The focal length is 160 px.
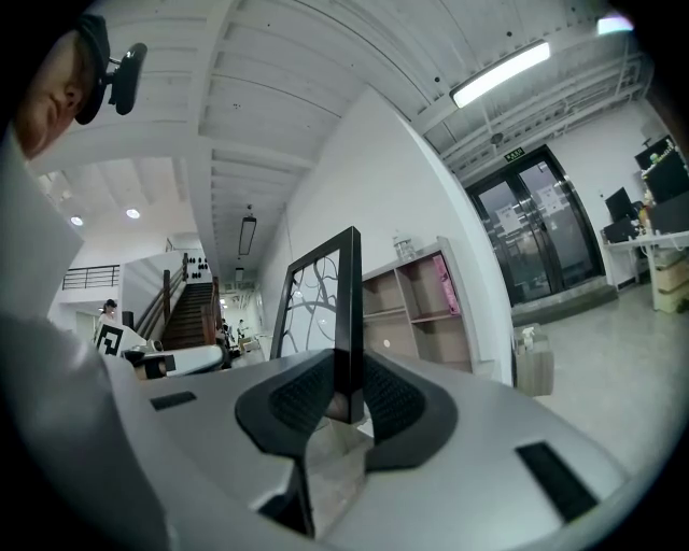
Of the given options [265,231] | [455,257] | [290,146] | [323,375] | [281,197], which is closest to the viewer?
[323,375]

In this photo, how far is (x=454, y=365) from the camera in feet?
2.020

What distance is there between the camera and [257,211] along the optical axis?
2272 mm

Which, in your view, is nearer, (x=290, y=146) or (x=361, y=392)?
(x=361, y=392)

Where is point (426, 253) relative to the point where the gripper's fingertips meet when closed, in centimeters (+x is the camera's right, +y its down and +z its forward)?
(33.9, -13.3, 53.5)

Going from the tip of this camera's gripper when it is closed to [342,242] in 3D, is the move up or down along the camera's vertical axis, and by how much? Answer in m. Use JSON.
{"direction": "up", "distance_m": 0.080}

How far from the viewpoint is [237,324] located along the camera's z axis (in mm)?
4675

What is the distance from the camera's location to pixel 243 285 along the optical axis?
15.209 feet

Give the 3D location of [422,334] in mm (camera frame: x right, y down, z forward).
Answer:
(375, 312, 746)

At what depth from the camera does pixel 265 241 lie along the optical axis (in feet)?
10.348

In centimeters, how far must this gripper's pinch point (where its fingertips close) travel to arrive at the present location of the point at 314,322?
3.6

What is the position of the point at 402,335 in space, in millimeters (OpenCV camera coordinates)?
(317, 370, 890)

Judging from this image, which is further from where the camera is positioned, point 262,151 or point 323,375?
point 262,151

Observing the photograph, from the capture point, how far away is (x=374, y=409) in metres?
0.086

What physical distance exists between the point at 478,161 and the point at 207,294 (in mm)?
7475

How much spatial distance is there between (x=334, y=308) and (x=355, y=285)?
0.081ft

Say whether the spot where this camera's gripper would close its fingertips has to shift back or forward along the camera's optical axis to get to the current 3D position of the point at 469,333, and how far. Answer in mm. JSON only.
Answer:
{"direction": "forward", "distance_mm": 417}

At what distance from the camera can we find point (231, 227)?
239.5 centimetres

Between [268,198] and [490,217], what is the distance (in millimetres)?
3520

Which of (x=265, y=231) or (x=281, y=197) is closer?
(x=281, y=197)

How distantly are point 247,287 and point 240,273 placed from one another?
100.8 cm

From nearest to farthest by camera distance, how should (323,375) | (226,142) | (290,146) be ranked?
(323,375) → (226,142) → (290,146)

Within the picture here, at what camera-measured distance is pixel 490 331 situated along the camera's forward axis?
0.526m

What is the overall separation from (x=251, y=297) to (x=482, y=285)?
5871 millimetres

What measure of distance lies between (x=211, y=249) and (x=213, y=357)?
11.412 feet

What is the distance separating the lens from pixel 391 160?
0.867 meters

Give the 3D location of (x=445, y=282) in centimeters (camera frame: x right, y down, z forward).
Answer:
(36.7, 3.9, 55.9)
